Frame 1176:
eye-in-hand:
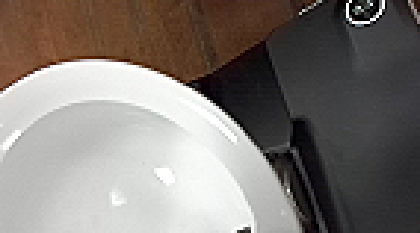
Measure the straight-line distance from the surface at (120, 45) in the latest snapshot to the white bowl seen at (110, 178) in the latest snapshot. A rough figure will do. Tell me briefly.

110cm or so.

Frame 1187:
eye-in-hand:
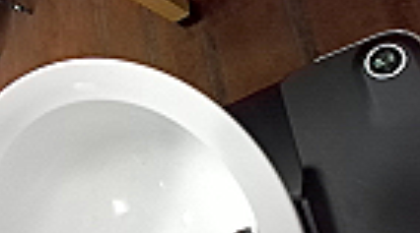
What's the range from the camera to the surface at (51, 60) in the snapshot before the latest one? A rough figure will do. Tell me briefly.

Roughly 151cm.

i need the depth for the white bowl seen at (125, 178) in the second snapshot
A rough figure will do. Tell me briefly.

18cm or so.

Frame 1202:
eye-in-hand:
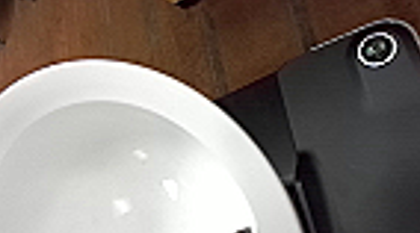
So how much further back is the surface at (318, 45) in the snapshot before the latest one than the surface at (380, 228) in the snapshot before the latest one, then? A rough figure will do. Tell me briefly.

Depth difference is 35cm.

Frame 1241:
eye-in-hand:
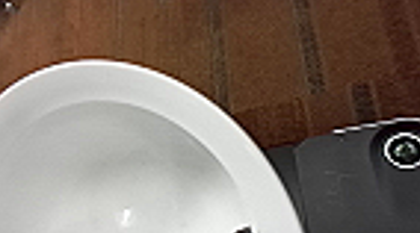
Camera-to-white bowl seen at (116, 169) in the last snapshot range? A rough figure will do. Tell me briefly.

Estimated at 18cm.

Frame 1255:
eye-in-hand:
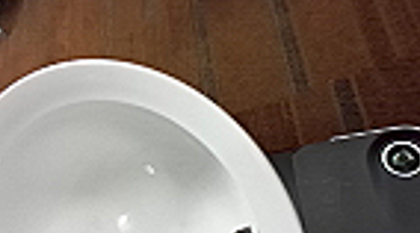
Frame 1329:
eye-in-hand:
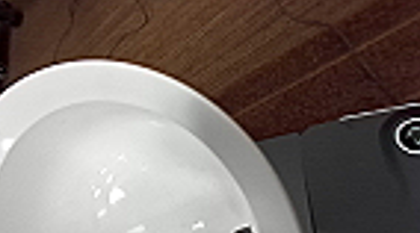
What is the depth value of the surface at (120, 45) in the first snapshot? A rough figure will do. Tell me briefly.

Roughly 118cm from the viewpoint.

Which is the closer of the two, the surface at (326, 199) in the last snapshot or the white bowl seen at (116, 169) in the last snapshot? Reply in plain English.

Going with the white bowl seen at (116, 169) in the last snapshot.

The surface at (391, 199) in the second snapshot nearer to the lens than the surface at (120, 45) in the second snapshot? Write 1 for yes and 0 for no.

1

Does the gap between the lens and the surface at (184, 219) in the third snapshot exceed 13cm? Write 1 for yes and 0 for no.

1

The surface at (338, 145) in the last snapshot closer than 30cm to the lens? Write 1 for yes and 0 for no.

0

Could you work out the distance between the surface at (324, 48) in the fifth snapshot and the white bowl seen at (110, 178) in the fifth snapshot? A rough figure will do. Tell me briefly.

Looks like 75cm.

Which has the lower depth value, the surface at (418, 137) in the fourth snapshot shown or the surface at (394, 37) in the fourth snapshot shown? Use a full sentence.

The surface at (418, 137) in the fourth snapshot shown is closest.

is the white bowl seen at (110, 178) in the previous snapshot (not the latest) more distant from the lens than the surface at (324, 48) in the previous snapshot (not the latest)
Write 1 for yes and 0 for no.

0

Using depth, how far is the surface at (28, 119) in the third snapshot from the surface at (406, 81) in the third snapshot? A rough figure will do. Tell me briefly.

That's roughly 44cm.

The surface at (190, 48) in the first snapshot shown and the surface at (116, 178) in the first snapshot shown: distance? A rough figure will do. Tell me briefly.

82cm or so.

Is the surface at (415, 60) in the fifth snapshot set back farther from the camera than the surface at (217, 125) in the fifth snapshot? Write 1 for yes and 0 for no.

1

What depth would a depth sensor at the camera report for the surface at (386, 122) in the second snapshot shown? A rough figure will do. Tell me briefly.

About 38cm.

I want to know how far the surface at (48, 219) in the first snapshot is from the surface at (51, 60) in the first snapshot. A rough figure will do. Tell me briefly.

Straight line: 158cm.

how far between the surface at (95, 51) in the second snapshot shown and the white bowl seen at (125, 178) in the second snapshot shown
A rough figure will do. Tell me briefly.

My estimate is 134cm.

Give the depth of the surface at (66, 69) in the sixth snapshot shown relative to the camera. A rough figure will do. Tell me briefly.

Estimated at 14cm.

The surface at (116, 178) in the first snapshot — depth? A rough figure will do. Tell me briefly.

Around 19cm.

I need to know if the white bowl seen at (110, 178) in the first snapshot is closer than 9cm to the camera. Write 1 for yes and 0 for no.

0

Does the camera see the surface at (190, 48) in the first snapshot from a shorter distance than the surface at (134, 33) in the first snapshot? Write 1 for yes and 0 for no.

1

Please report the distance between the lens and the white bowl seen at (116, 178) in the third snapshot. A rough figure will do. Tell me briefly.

Maybe 18cm.

